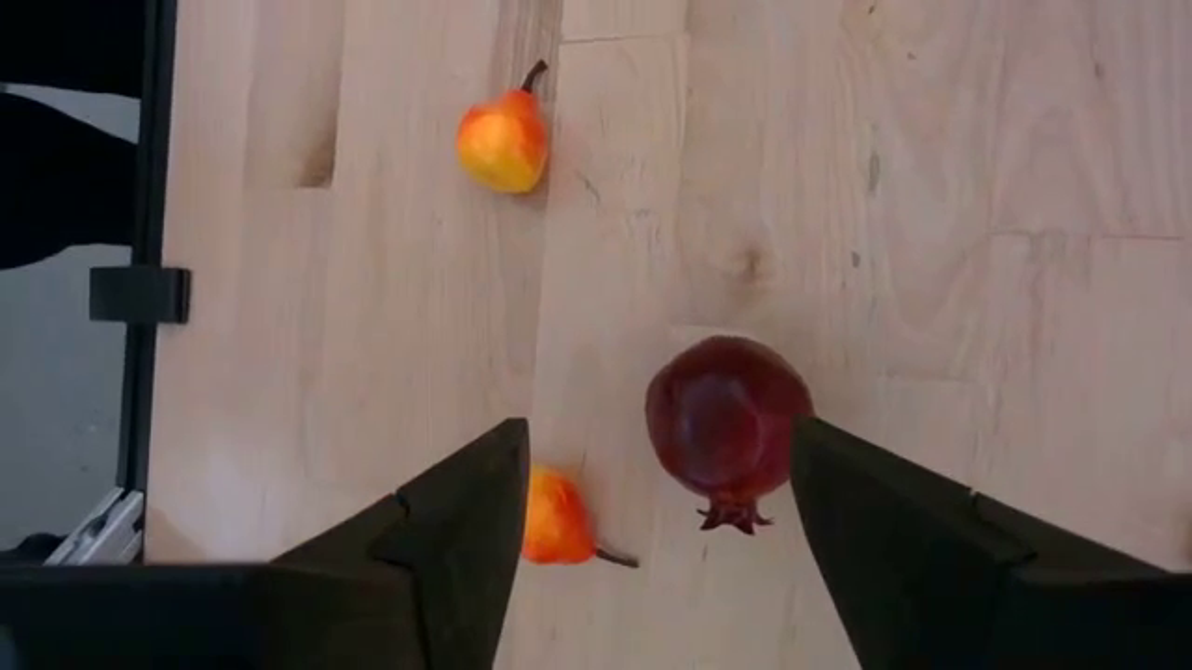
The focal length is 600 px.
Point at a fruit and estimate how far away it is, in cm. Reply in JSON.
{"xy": [727, 393], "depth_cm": 15.8}
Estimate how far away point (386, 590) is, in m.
0.053
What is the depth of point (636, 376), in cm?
20.5
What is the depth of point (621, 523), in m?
0.206
